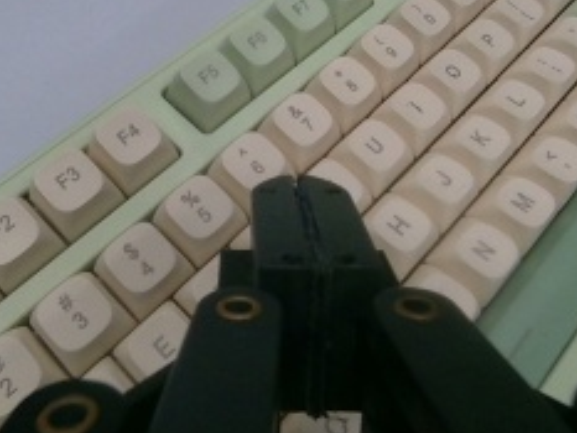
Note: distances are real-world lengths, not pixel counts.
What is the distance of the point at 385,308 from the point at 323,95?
92 millimetres

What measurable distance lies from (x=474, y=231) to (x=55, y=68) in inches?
6.09

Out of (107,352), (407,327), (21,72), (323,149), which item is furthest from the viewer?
(21,72)

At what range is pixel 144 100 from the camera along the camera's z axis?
0.150 metres

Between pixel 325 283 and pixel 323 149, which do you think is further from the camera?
pixel 323 149

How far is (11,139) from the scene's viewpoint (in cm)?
17.6

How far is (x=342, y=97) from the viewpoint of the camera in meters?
0.151

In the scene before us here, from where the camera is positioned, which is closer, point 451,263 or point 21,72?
point 451,263

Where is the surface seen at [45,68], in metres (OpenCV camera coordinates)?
(-0.091, -0.056, 0.191)

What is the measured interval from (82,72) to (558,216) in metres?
0.163

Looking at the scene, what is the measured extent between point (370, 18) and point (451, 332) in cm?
13.1

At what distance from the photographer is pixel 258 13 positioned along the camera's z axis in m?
0.162

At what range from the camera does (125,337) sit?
0.399 ft

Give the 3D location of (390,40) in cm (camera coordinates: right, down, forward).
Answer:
(3.0, -5.3, 16.2)

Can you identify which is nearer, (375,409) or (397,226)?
(375,409)

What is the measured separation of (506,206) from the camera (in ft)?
0.475

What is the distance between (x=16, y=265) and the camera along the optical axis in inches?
4.74

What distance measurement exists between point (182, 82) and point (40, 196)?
48mm

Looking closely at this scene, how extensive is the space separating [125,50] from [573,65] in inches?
6.00

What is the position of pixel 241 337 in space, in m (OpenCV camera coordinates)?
(-0.006, 0.015, 0.066)

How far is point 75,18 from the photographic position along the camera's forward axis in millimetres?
204

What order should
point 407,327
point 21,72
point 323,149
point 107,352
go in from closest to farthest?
point 407,327 < point 107,352 < point 323,149 < point 21,72

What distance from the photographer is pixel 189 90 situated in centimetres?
14.4
